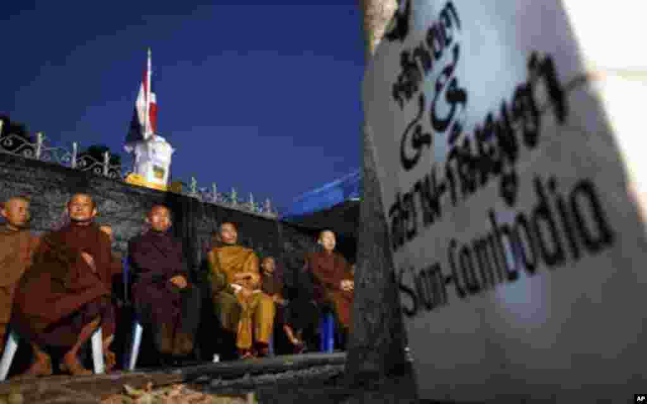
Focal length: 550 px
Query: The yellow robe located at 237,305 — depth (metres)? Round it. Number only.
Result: 4.3
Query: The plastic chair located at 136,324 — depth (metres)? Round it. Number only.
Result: 3.8
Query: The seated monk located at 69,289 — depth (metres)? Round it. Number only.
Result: 3.4
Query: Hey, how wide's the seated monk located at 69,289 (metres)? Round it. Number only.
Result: 0.6
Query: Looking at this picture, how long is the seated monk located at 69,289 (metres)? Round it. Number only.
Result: 1.1
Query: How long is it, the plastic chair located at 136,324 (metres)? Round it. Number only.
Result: 0.8
